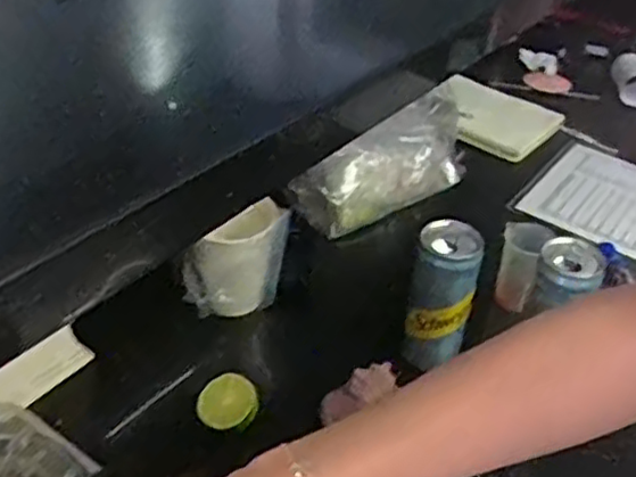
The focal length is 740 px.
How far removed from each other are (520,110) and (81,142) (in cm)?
189.1

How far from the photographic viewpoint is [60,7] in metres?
2.288

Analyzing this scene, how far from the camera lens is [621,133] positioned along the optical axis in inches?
44.91

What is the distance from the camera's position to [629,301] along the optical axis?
0.352 metres

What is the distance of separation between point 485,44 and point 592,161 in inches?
9.52

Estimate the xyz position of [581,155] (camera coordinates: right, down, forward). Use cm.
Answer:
(34.8, -10.9, 96.7)

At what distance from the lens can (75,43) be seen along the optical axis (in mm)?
2369

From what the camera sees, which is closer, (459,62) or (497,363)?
(497,363)

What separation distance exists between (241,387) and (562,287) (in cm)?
28.2

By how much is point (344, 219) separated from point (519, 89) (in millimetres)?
453

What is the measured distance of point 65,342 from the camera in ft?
2.224

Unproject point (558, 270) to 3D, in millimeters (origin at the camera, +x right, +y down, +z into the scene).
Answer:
(201, 27, 611)

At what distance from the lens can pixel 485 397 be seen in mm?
344

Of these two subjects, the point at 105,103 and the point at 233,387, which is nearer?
the point at 233,387

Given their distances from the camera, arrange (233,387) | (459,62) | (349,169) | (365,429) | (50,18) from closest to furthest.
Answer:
(365,429) → (233,387) → (349,169) → (459,62) → (50,18)

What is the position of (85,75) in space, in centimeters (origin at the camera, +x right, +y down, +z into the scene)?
(-74.7, -52.4, 245.6)

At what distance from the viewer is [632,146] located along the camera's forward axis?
3.738 feet

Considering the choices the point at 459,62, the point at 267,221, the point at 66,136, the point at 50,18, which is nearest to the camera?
the point at 267,221

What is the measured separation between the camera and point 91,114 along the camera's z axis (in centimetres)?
251.2

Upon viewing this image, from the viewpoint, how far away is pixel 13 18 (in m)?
2.271

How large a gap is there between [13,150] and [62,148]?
0.151m

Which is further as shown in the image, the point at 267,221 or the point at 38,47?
the point at 38,47

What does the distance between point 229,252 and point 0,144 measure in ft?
6.635
